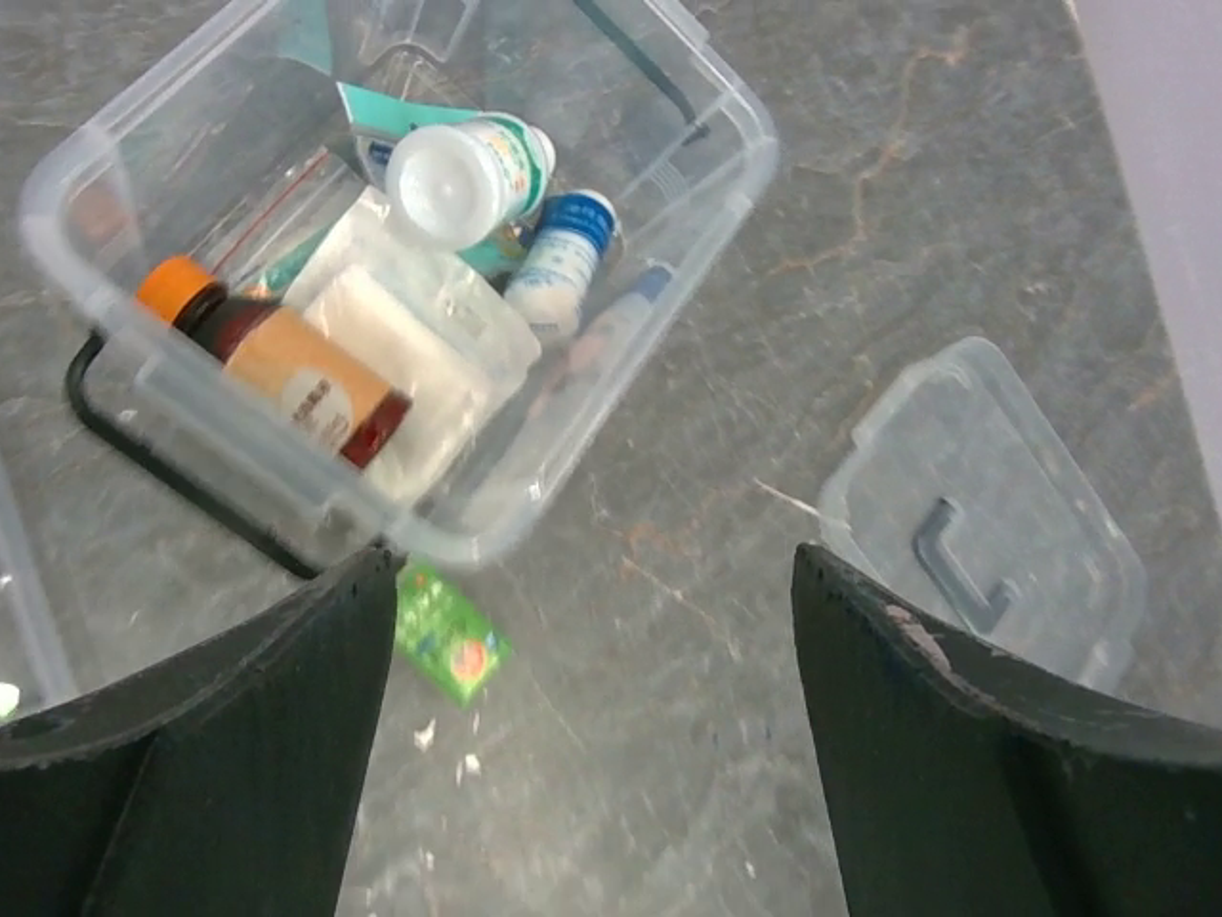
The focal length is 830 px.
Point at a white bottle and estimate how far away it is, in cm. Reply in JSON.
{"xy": [472, 167], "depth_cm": 31.0}
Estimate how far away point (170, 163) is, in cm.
26.2
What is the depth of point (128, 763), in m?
0.064
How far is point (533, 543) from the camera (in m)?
0.386
